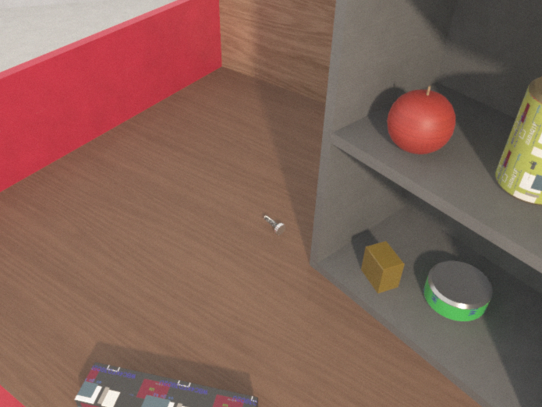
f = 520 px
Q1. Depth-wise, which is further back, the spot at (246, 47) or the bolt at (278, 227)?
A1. The spot at (246, 47)

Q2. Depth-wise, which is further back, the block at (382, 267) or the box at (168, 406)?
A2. The block

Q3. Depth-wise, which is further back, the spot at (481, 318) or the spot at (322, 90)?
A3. The spot at (322, 90)

